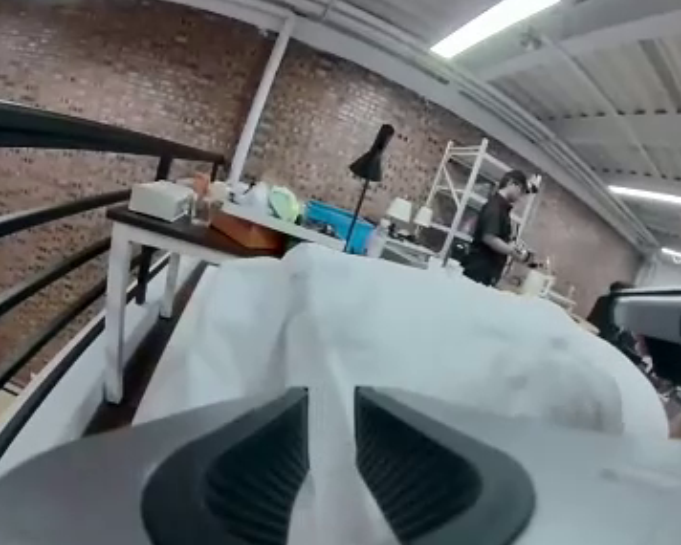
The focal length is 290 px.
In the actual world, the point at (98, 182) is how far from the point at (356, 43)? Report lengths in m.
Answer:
3.128 m
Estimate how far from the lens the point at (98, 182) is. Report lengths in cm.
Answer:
238.4 cm
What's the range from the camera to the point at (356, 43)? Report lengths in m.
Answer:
2.521 m
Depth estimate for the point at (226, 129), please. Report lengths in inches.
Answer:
100.8 in
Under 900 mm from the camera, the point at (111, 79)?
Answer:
No
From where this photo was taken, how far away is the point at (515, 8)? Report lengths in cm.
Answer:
114.4 cm
